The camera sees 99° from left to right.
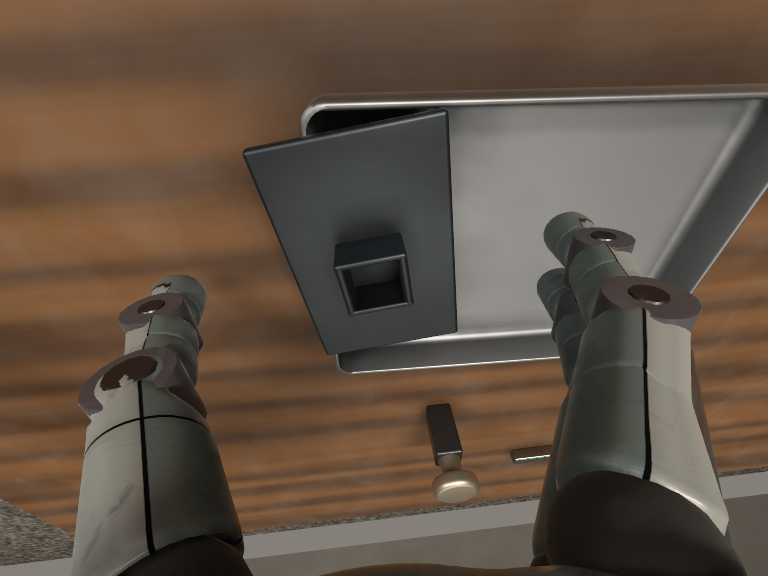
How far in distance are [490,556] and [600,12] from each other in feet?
13.03

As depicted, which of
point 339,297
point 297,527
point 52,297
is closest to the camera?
point 339,297

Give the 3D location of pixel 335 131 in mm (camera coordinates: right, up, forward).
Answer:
(-18, 59, 123)

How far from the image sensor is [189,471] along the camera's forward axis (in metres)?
0.06

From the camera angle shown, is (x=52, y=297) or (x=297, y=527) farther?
(x=297, y=527)

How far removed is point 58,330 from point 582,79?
12.92 inches

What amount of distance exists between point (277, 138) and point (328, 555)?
13.003 feet

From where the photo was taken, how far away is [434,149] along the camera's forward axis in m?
0.13

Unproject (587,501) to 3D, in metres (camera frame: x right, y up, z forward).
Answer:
(0.024, -0.025, 0.038)

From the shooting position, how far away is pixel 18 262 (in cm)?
18.0

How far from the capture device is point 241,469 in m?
0.34

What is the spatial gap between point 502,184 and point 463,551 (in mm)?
3885

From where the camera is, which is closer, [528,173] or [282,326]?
[528,173]

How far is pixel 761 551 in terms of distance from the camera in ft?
9.56

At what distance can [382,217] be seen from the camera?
0.14 metres

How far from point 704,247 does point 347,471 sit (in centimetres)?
36.3

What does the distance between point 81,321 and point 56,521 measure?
353 millimetres

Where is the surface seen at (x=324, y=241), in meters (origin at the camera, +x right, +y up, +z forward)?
(-0.027, 0.021, 0.149)

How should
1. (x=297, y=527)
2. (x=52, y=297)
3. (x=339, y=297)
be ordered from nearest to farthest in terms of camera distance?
(x=339, y=297) → (x=52, y=297) → (x=297, y=527)

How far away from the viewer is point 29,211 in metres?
0.16

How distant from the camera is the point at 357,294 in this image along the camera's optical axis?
0.16 m

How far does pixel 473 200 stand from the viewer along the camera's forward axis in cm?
17.7

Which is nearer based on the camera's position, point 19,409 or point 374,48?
point 374,48
